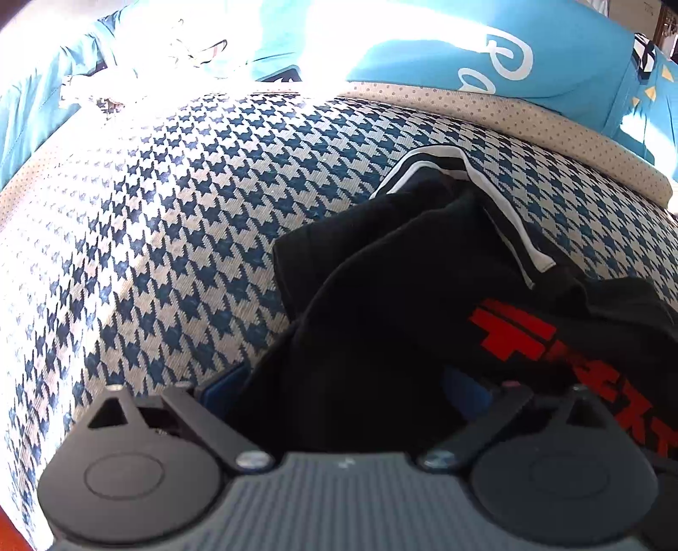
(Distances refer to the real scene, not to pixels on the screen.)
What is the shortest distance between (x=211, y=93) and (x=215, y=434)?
0.377 m

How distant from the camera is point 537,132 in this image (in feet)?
0.772

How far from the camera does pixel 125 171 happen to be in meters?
0.232

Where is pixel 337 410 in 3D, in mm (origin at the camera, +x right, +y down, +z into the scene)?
(-3, 48, 123)

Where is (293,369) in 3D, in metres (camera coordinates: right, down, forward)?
(-0.022, 0.031, 0.126)

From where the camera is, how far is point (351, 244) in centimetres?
14.2

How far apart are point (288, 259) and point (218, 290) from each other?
0.185 ft

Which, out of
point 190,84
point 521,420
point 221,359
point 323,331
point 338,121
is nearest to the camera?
point 521,420

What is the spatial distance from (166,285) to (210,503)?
0.165 metres

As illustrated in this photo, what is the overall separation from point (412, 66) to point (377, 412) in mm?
293

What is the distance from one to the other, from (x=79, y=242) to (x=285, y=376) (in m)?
0.227

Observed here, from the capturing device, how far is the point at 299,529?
41 millimetres

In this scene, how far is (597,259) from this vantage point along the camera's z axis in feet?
0.583

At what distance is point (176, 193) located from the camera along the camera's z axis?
21.5cm

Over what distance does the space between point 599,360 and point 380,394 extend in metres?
0.139

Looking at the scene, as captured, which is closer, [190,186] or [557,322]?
[557,322]

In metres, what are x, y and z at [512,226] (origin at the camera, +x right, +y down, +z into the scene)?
(0.091, -0.036, 0.153)

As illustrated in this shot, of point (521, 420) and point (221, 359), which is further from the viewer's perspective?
point (221, 359)

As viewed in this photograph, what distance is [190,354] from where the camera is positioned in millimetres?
156

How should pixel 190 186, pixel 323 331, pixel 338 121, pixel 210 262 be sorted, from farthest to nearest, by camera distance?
pixel 338 121, pixel 190 186, pixel 210 262, pixel 323 331

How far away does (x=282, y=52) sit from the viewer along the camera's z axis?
0.262 meters

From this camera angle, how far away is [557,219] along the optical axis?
7.65 inches
